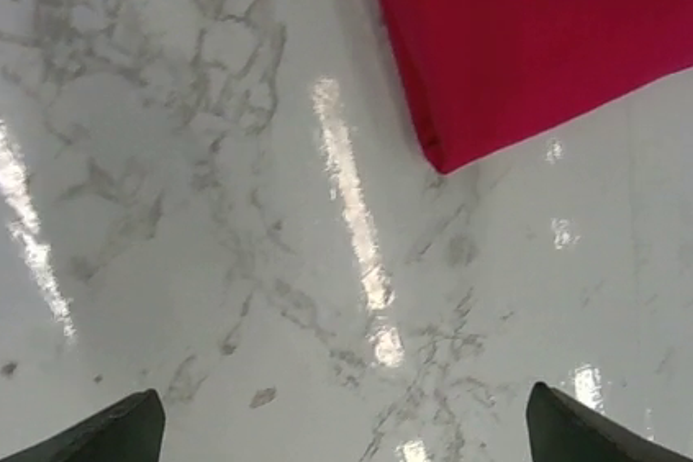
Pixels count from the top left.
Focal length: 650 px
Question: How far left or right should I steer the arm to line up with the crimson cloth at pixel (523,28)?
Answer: right by 5.7 cm

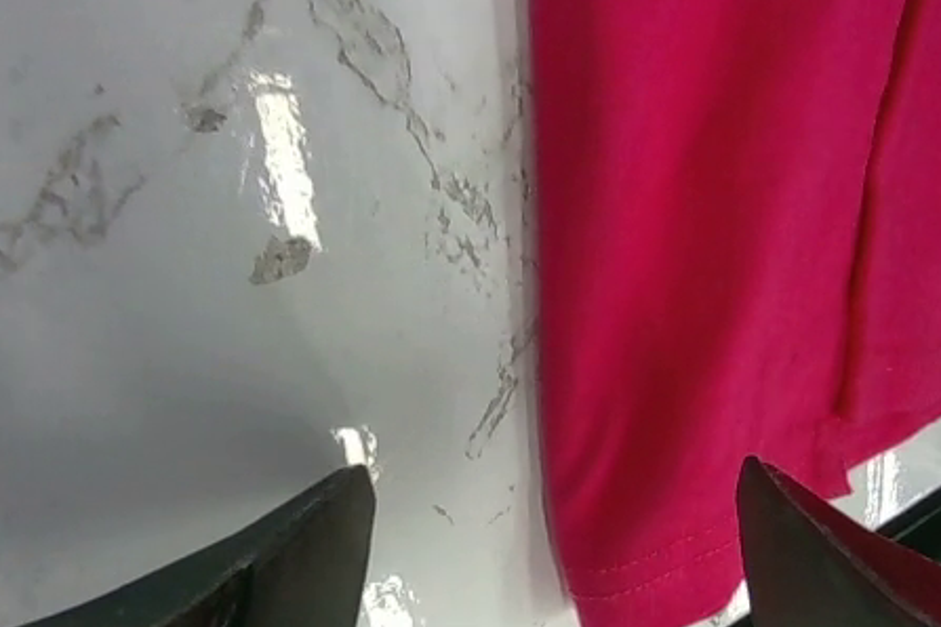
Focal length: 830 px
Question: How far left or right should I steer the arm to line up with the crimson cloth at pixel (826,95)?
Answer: right by 6.2 cm

